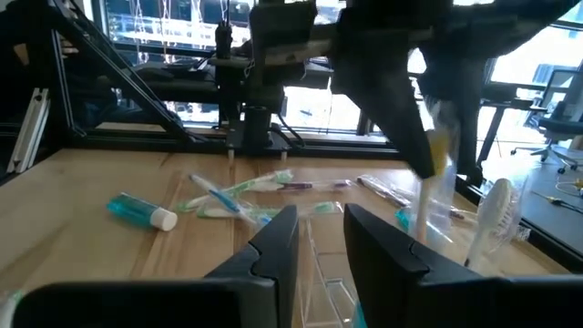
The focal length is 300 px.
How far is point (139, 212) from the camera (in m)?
0.353
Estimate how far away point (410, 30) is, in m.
0.159
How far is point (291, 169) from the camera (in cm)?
57.1
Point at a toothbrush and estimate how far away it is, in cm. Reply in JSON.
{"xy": [493, 210], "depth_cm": 16.4}
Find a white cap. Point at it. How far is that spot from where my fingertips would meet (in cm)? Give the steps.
Where the fingertips would meet: at (325, 214), depth ≈ 10.9 cm
White cap: at (162, 218), depth ≈ 34.5 cm
Ahead = object depth - fingertip depth = 34.5 - 10.9 = 23.6 cm
Right of the fingertips ≈ -16.9 cm
Down from the fingertips ≈ 4.5 cm
Straight-line distance = sqrt(ahead^2 + right^2 + down^2) = sqrt(23.6^2 + (-16.9)^2 + 4.5^2) = 29.4 cm
